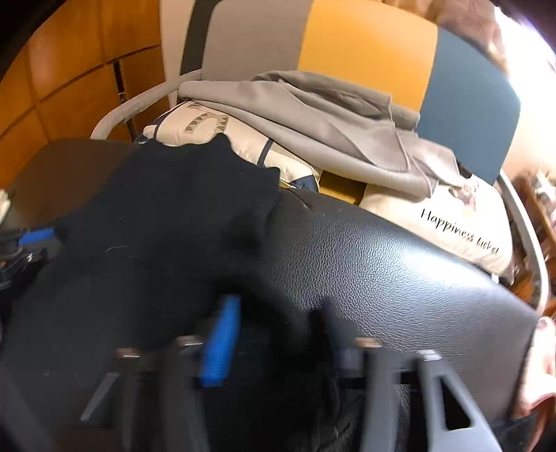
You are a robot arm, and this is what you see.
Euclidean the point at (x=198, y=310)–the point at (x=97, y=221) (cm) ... 13
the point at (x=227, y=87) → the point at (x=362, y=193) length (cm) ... 46
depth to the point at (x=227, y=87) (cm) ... 47
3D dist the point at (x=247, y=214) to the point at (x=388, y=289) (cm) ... 12
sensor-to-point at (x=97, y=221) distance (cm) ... 14
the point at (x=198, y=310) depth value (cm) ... 11
